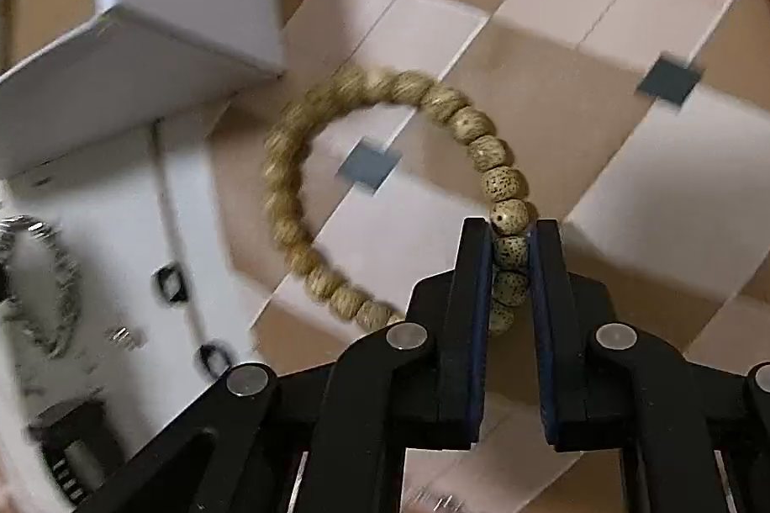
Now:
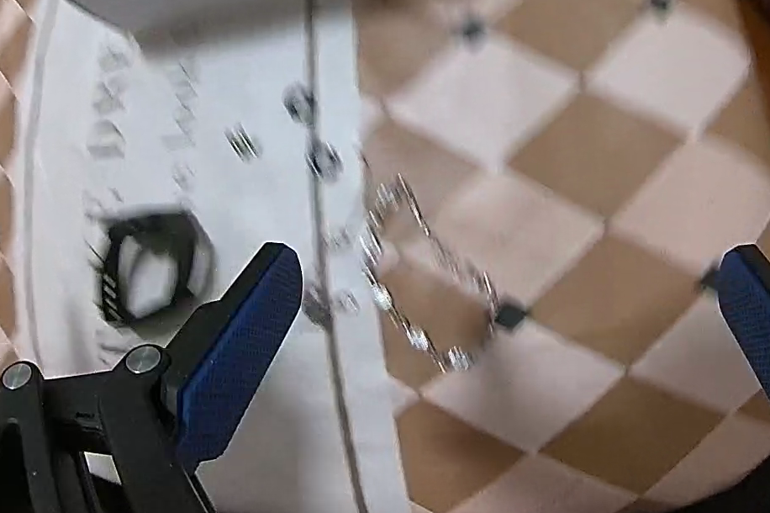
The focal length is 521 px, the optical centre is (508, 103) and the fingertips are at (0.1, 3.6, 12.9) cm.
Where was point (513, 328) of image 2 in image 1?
out of view
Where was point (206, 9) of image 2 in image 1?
[46, 151]
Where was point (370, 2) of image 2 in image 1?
[221, 120]
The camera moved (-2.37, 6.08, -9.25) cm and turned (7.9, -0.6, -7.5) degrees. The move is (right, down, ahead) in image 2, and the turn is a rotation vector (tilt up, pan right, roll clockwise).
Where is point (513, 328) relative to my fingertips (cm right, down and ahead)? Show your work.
Match in image 1: out of view, so can't triangulate
Estimated depth ~ 19.1 cm
Right of the camera ~ 0.2 cm
Down from the camera ~ 8.9 cm
From the fingertips = (right, down, depth) - fingertips = (0.2, 8.9, 19.1) - (0.1, 3.6, 12.9) = (0.1, 5.3, 6.2) cm
Between the fingers? no
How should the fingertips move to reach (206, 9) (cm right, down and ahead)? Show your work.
Match in image 1: (46, 151)
Lens distortion: too large to triangulate
Estimated depth ~ 23.0 cm
Right of the camera ~ -15.4 cm
Down from the camera ~ -4.8 cm
From the fingertips = (right, down, depth) - fingertips = (-15.4, -4.8, 23.0) - (0.1, 3.6, 12.9) = (-15.5, -8.4, 10.1) cm
Between the fingers? no
